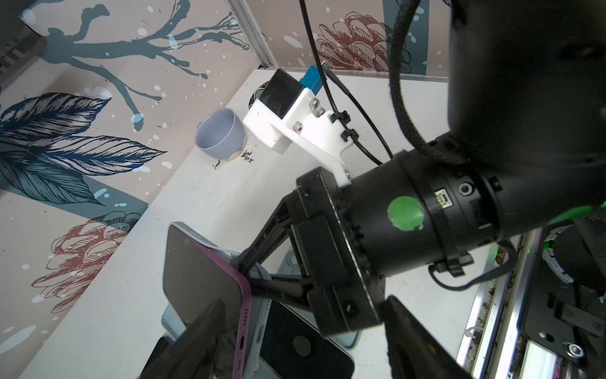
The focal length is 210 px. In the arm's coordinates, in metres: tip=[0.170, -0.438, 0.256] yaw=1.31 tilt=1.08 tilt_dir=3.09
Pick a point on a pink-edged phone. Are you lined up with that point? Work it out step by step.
Pink-edged phone: at (200, 278)
Spot straight below the gripper: (301, 308)
Offset right in the image ≈ -0.100 m
Offset up in the image ≈ 0.026 m
Image right, in the arm's axes = (cos(yaw), sin(yaw)) = (cos(1.31), sin(1.31)) = (0.258, 0.966)
Image up, in the arm's axes = (-sin(yaw), cos(yaw)) = (-0.966, 0.258)
Move = offset right * image right + offset up * image up = -0.100 * (0.258, 0.966) + 0.026 * (-0.966, 0.258) = (-0.051, -0.090) m
Goal = tip + move = (0.170, -0.438) + (-0.051, -0.090) = (0.119, -0.528) m
Length of the move = sqrt((-0.051)^2 + (-0.090)^2) = 0.103 m
Lined up (within 0.02 m)? 0.103 >= 0.02, so no
